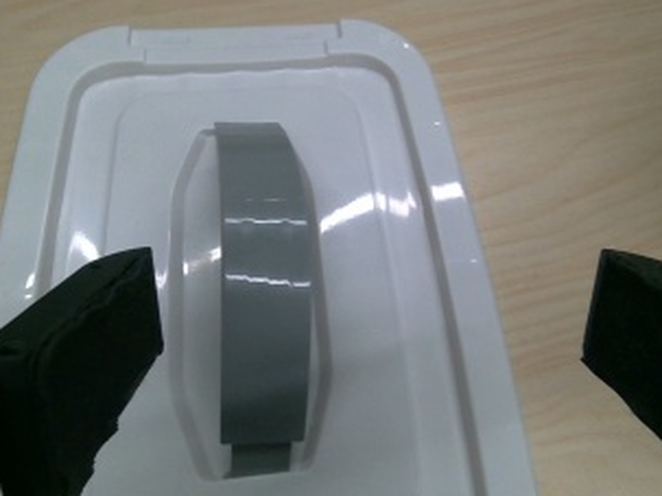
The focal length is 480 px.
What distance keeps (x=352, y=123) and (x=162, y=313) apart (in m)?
0.107

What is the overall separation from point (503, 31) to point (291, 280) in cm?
18.3

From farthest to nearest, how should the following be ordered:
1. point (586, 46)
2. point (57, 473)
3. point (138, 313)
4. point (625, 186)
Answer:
point (586, 46), point (625, 186), point (138, 313), point (57, 473)

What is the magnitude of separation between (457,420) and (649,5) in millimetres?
243

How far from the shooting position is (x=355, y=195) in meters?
0.186

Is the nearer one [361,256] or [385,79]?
[361,256]

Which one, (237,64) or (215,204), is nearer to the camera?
(215,204)

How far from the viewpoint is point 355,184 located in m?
0.188

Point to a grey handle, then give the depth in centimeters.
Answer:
[265, 300], 12.7 centimeters

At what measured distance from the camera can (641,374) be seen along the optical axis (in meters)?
0.081

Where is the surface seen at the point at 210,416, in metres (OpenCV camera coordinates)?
(-0.039, 0.055, 0.155)

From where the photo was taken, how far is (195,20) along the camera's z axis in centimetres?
22.1

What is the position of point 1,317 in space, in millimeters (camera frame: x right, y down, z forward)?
(-110, 23, 157)

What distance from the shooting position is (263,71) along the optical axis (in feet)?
0.678

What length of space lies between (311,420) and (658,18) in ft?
0.873

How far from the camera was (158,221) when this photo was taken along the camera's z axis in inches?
7.05

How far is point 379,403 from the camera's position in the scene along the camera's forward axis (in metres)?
0.158

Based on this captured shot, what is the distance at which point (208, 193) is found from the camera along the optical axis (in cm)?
18.5
